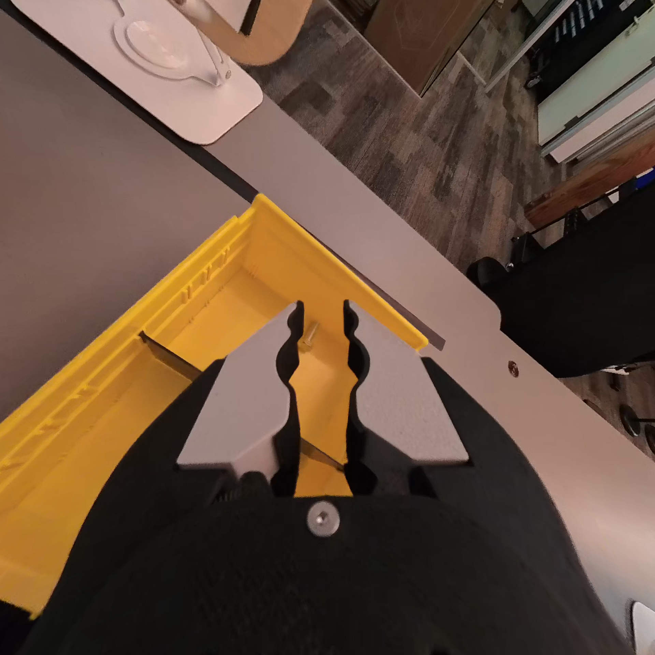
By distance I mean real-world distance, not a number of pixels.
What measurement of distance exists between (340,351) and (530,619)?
311 millimetres

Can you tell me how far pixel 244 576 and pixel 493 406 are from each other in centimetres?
56.2

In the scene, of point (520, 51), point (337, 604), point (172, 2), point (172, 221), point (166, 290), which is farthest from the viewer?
point (520, 51)

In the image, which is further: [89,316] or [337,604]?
[89,316]

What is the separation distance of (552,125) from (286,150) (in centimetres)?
424.0

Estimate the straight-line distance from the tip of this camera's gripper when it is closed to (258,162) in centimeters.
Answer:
31.4

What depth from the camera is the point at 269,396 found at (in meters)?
0.080

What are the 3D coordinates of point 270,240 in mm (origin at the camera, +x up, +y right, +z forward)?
(84, -55, 265)

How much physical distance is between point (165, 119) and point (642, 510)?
47.02 inches

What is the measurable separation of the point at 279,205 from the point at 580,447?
2.574 ft

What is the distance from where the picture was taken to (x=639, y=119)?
2926 mm

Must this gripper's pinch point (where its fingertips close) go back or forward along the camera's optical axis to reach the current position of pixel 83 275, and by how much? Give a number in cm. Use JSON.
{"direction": "forward", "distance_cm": 9.4}

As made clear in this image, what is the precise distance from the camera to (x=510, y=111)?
118.43 inches

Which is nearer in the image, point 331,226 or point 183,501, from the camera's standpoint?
point 183,501

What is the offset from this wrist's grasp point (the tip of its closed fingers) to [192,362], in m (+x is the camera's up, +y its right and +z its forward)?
(-0.047, -0.129, 0.113)

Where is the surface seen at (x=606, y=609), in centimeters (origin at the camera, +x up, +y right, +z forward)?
(-50.7, 50.2, 49.5)

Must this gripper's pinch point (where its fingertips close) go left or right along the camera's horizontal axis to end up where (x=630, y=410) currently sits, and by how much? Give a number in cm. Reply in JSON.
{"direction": "right", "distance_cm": 247.7}

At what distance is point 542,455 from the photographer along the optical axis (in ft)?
1.732

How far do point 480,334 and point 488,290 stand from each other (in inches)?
8.66

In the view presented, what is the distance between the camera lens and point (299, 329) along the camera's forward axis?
125 millimetres

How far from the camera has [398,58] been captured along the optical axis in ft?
6.554

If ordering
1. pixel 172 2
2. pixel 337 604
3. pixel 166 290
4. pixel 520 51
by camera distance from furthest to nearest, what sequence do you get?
pixel 520 51 → pixel 172 2 → pixel 166 290 → pixel 337 604

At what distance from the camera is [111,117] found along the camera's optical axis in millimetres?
295

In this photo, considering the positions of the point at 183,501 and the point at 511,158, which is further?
the point at 511,158

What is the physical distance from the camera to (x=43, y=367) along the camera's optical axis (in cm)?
21.9

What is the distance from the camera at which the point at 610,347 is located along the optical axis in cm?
70.6

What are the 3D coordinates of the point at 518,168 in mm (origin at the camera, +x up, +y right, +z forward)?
(1530, 1835, 2647)
